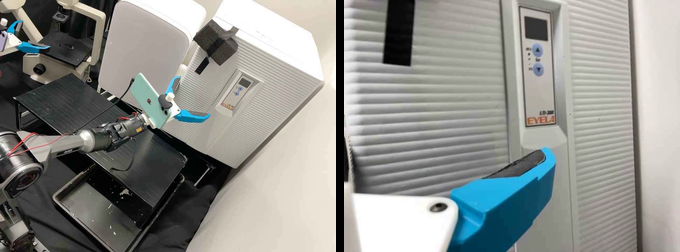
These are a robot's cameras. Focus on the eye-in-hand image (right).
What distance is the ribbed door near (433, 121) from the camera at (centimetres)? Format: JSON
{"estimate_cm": 13.2}

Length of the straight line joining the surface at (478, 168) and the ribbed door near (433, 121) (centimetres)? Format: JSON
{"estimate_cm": 3.8}

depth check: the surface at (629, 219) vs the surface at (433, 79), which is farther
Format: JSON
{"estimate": "surface at (629, 219)"}

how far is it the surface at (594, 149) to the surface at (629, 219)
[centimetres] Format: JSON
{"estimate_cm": 6.4}

